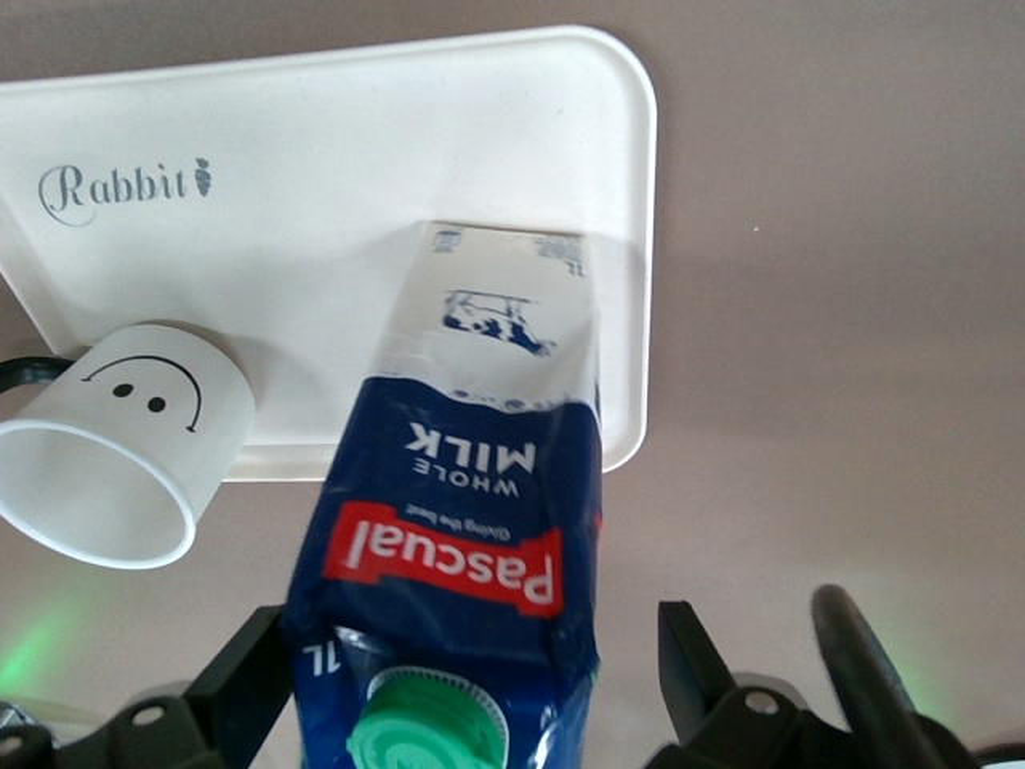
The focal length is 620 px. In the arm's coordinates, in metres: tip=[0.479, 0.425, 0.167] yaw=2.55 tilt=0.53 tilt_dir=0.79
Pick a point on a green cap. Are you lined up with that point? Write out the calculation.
Green cap: at (422, 721)
Spot straight below the gripper: (527, 304)
Offset right in the image ≈ -0.003 m
Offset up in the image ≈ 0.027 m, after correcting for the viewing angle (in raw pixels, the point is below the landing spot)
Image right, in the arm's axes = (cos(yaw), sin(yaw)) = (cos(2.55), sin(2.55)) = (-0.830, 0.558)
Image up, in the arm's axes = (-sin(yaw), cos(yaw)) = (-0.558, -0.830)
Move = offset right × image right + offset up × image up = -0.003 × (-0.830, 0.558) + 0.027 × (-0.558, -0.830) = (-0.013, -0.024) m
New position = tip + move = (0.479, 0.425) + (-0.013, -0.024) = (0.466, 0.401) m
Distance to move = √((-0.013)² + (-0.024)²) = 0.027 m
Lined up (within 0.02 m)? 0.027 ≥ 0.02, so no
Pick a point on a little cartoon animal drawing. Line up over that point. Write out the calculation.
Little cartoon animal drawing: at (482, 313)
Spot straight below the gripper: (527, 304)
Offset right in the image ≈ -0.010 m
Offset up in the image ≈ 0.039 m
Image right, in the arm's axes = (cos(yaw), sin(yaw)) = (cos(2.55), sin(2.55)) = (-0.830, 0.558)
Image up, in the arm's axes = (-sin(yaw), cos(yaw)) = (-0.558, -0.830)
Move = offset right × image right + offset up × image up = -0.010 × (-0.830, 0.558) + 0.039 × (-0.558, -0.830) = (-0.013, -0.038) m
New position = tip + move = (0.479, 0.425) + (-0.013, -0.038) = (0.466, 0.387) m
Distance to move = √((-0.013)² + (-0.038)²) = 0.040 m
Lined up before moving (within 0.02 m)? 0.040 ≥ 0.02, so no
